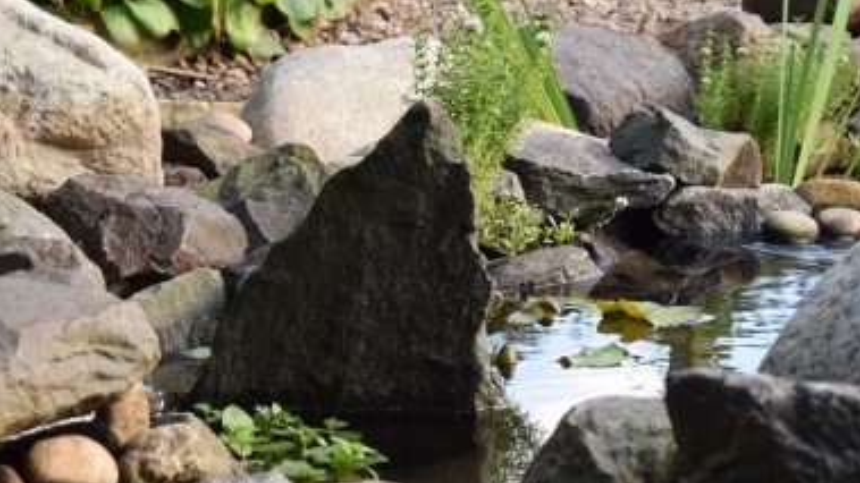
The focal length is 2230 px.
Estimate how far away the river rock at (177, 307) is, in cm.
736.3
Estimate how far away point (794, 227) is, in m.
9.992
